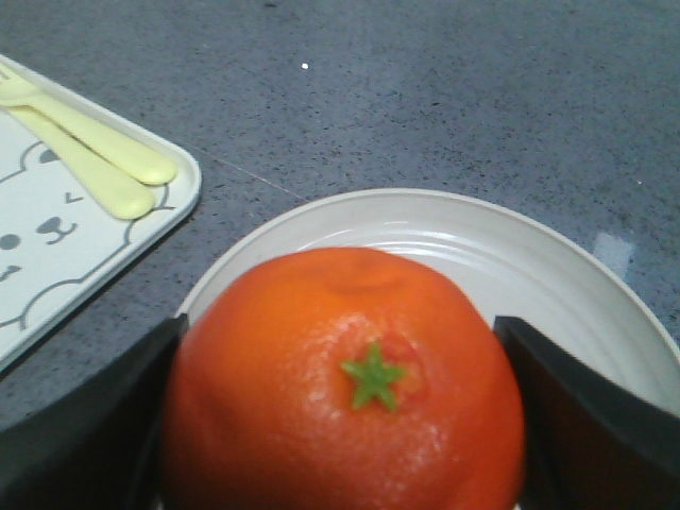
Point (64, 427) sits 7.0 cm from the camera.
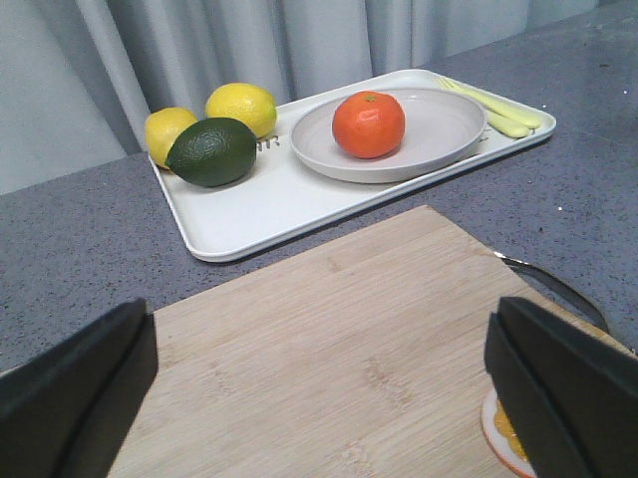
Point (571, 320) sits 26.8 cm from the camera.
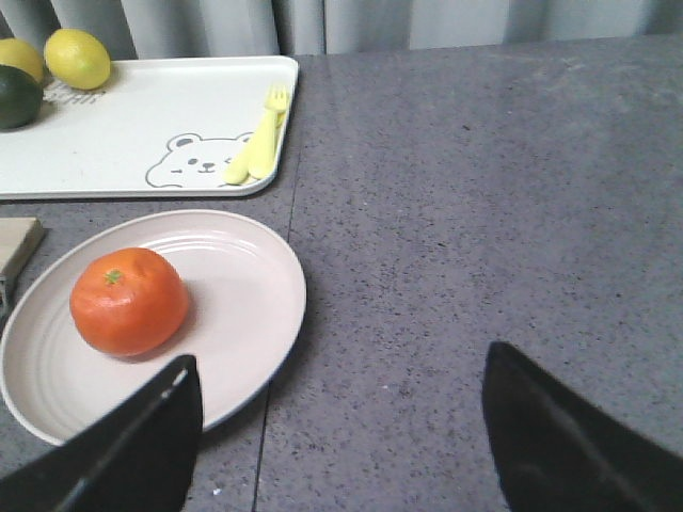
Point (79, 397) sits 33.3 cm from the camera.
